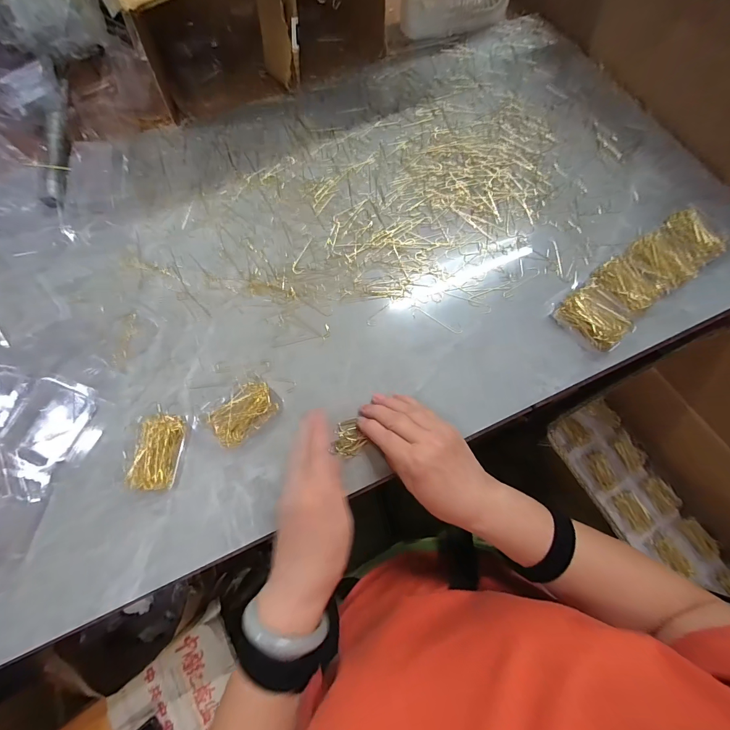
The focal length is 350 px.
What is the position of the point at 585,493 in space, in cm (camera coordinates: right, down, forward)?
(26.2, 15.3, 41.4)

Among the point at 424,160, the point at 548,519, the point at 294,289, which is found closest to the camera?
the point at 548,519

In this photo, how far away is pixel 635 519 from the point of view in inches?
26.81

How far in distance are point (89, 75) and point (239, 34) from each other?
0.26 m

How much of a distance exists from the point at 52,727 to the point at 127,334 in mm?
645

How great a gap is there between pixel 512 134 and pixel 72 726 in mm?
1095

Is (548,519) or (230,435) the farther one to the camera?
(230,435)

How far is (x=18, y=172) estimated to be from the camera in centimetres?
46.1

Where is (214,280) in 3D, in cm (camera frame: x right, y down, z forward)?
(-19.0, -10.7, 43.2)

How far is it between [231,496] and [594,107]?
2.489 feet

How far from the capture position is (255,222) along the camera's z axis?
0.46 metres

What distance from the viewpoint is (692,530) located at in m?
0.67

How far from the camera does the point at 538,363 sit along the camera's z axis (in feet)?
1.28

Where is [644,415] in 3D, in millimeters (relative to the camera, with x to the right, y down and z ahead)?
(566, 103, 702)

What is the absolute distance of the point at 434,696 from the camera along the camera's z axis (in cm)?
22.7

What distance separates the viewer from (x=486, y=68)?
0.57 metres

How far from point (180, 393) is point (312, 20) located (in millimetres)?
676

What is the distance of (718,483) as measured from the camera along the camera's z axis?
0.62 metres

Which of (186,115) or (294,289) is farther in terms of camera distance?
(186,115)

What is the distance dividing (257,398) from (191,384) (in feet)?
0.28

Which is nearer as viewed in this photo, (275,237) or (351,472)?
(351,472)

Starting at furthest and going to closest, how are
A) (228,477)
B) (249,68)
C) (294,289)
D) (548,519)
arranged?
1. (249,68)
2. (294,289)
3. (228,477)
4. (548,519)

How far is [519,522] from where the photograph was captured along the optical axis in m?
0.31
